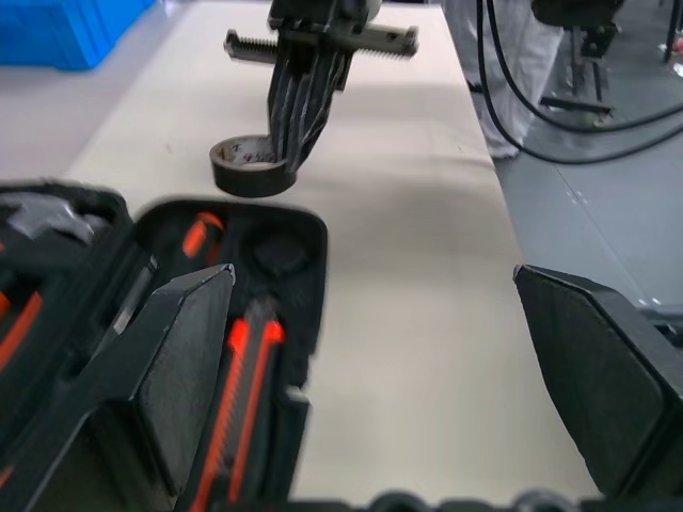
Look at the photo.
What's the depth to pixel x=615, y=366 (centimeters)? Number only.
6.7

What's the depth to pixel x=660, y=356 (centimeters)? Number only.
6.3

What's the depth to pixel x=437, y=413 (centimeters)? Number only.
22.7

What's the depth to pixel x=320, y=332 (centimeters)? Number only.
24.0

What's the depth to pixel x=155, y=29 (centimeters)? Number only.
57.6

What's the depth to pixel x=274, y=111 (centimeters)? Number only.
24.3

